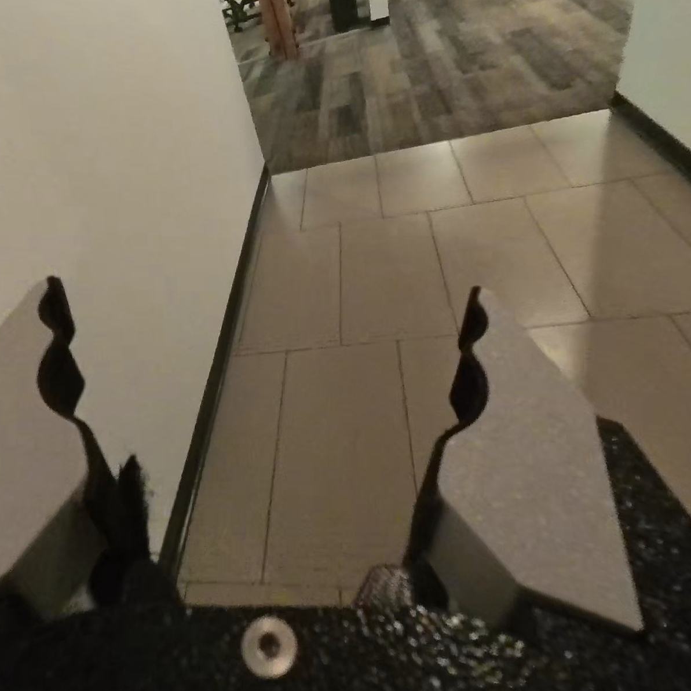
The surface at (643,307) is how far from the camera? Approximately 50.8 in
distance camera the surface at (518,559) Approximately 2.7 in
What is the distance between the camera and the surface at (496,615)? Approximately 2.7 in
